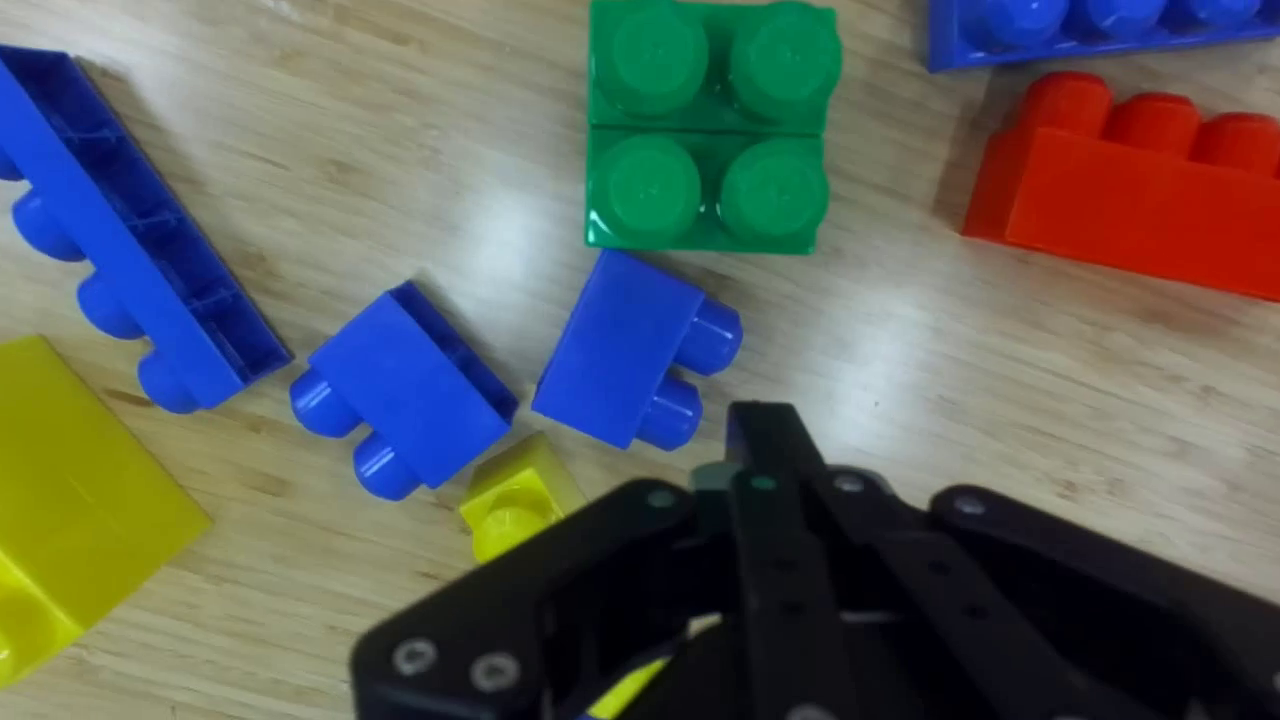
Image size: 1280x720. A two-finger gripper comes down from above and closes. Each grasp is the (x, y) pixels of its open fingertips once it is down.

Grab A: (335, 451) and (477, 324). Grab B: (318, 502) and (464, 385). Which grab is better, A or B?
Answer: A

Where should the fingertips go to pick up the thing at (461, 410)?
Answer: [[330, 454], [487, 326]]

